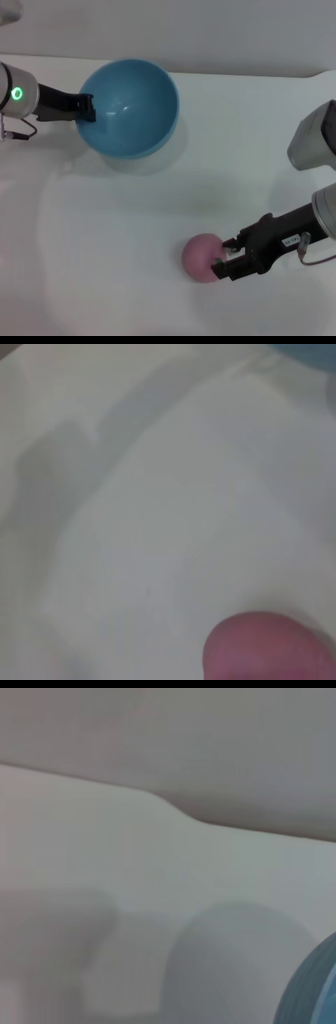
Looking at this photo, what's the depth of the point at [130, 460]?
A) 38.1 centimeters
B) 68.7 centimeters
A
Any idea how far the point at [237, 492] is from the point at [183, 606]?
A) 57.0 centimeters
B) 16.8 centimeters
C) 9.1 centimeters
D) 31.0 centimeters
C
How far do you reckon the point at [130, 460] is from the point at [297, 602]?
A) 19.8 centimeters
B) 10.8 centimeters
A
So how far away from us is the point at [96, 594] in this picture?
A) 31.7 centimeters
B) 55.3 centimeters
A
